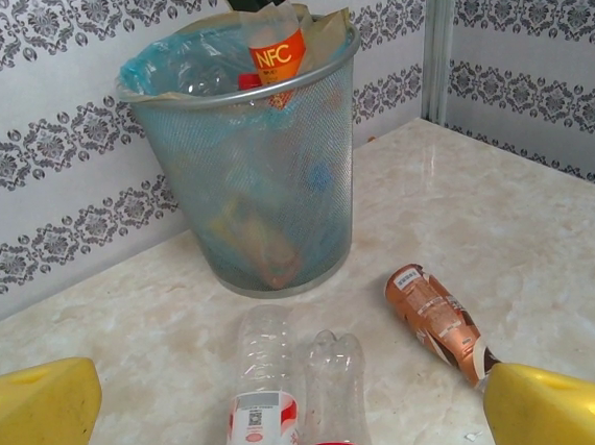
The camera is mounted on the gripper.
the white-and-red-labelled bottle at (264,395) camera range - 36 centimeters
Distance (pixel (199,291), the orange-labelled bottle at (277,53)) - 33 centimeters
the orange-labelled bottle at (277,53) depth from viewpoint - 39 centimeters
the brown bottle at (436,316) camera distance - 41 centimeters
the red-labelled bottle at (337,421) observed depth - 35 centimeters
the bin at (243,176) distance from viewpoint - 40 centimeters
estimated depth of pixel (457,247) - 56 centimeters
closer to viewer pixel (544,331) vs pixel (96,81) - pixel (544,331)
